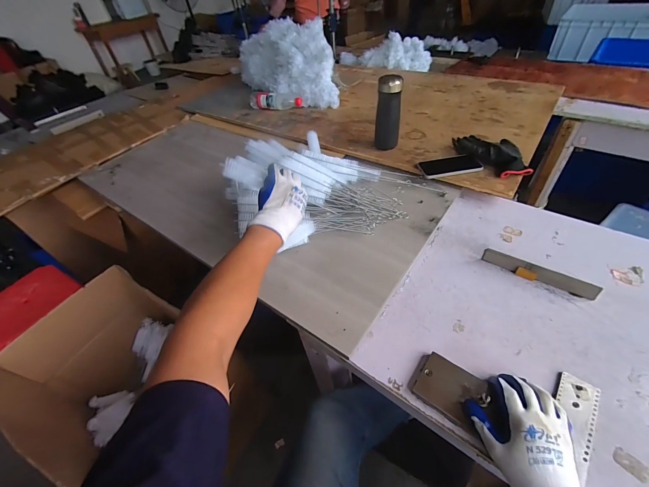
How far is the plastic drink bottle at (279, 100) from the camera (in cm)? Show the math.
Edges: (249, 100), (302, 104)
True size parallel to the image plane ≈ 22.9 cm
Size in pixels = sqrt((302 - 249)^2 + (104 - 100)^2) = 53 px
Focal length ≈ 290 px
Depth = focal length * true size / size in pixels = 290 * 22.9 / 53 = 125.3 cm
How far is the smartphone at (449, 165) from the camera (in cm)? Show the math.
Edges: (420, 171), (479, 161)
True size parallel to the image plane ≈ 17.1 cm
Size in pixels = sqrt((479 - 420)^2 + (171 - 161)^2) = 60 px
Depth = focal length * true size / size in pixels = 290 * 17.1 / 60 = 82.7 cm
